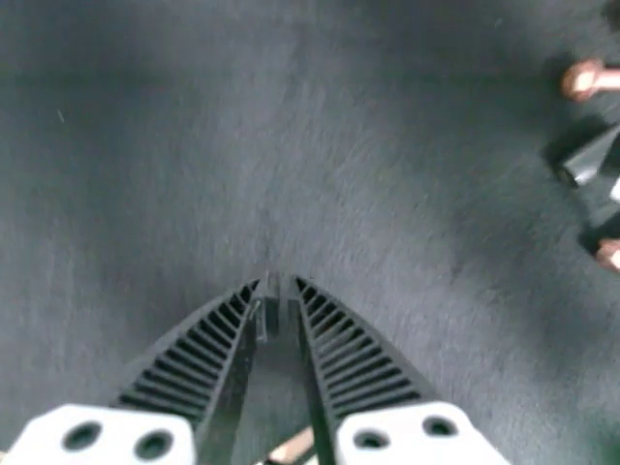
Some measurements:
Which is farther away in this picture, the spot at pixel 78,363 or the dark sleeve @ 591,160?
The spot at pixel 78,363.
